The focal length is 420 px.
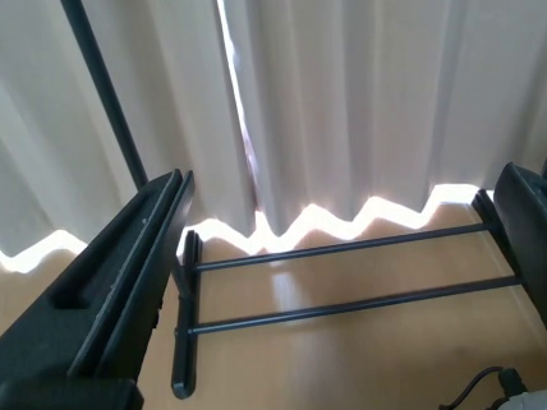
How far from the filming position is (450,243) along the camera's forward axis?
38.09 inches

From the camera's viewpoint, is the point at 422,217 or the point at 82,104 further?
the point at 422,217

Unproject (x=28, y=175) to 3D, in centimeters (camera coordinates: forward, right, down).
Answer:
(97.4, -54.3, -6.6)

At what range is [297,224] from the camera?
103.2 centimetres

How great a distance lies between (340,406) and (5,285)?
2.793ft

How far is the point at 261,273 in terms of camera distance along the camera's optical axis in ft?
3.193

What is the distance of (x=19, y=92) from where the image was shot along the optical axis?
78.4cm

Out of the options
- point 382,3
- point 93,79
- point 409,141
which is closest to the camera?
point 93,79

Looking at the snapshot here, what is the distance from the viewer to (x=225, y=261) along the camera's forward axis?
1002 mm

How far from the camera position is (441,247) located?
961mm

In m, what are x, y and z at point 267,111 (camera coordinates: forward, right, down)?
(0.805, -0.011, -0.181)

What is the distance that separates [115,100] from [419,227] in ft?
2.433

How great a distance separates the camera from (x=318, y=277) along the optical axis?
945 mm

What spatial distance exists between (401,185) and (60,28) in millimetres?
748

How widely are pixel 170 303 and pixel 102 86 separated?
0.525m

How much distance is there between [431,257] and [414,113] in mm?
339

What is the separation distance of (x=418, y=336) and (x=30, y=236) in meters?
0.958

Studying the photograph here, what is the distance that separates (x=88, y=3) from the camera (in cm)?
66.6

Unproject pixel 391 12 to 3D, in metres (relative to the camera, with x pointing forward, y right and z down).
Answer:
(0.719, 0.210, -0.345)

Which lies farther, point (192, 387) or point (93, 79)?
point (192, 387)

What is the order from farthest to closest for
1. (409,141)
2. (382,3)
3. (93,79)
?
1. (409,141)
2. (382,3)
3. (93,79)

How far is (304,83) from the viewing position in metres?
0.806
